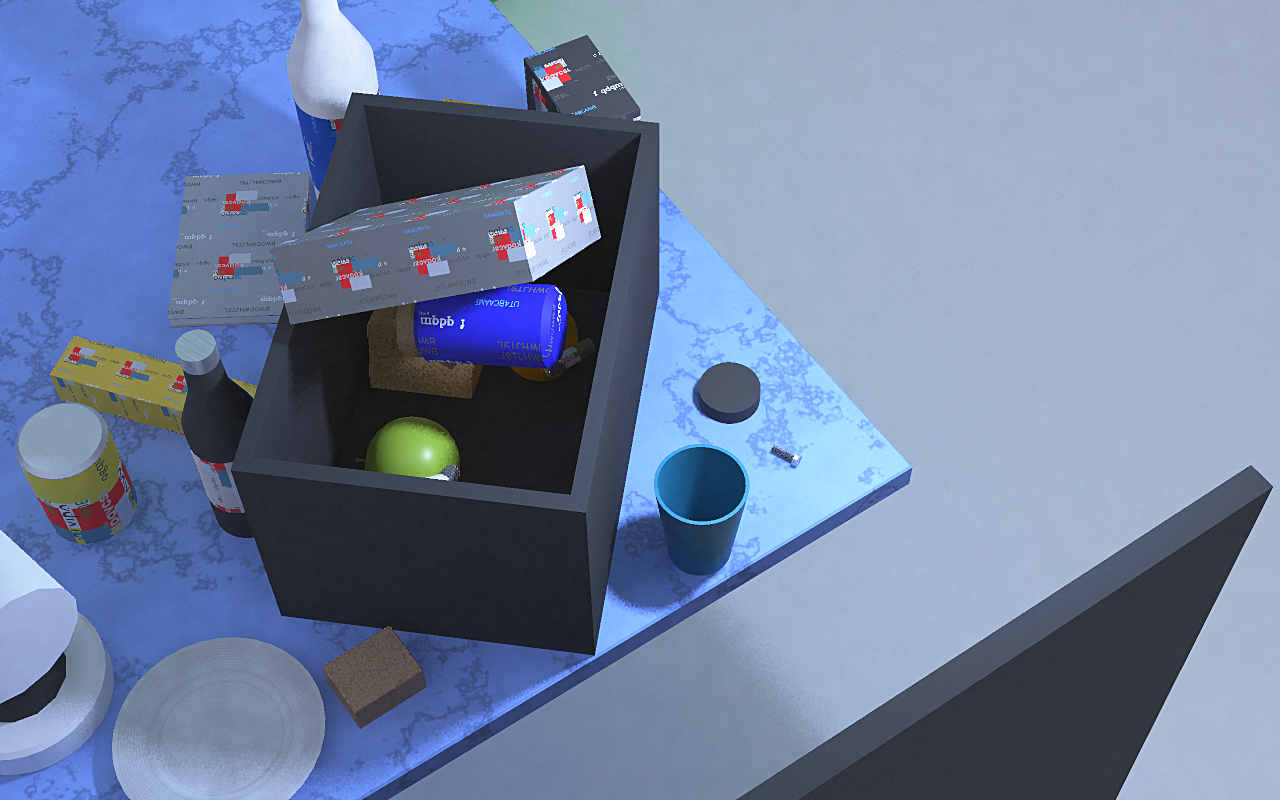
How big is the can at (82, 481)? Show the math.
True size: about 12.4 cm
Edge pixels: (45, 408), (110, 537)
Size in pixels = sqrt((110 - 45)^2 + (537 - 408)^2) = 144 px
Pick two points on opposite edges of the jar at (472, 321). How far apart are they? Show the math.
True size: about 13.4 cm
Edge pixels: (395, 317), (566, 327)
Size in pixels = sqrt((566 - 395)^2 + (327 - 317)^2) = 171 px
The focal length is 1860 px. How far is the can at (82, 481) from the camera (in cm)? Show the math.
Depth = focal length * true size / size in pixels = 1860 * 12.4 / 144 = 160.2 cm
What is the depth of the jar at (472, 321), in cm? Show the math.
Depth = focal length * true size / size in pixels = 1860 * 13.4 / 171 = 145.8 cm
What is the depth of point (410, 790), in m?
2.289
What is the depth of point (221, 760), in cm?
144.9
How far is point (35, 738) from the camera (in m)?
1.428
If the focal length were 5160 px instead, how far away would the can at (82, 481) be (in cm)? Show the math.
Depth = focal length * true size / size in pixels = 5160 * 12.4 / 144 = 444.3 cm
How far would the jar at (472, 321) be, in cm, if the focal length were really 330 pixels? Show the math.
Depth = focal length * true size / size in pixels = 330 * 13.4 / 171 = 25.9 cm
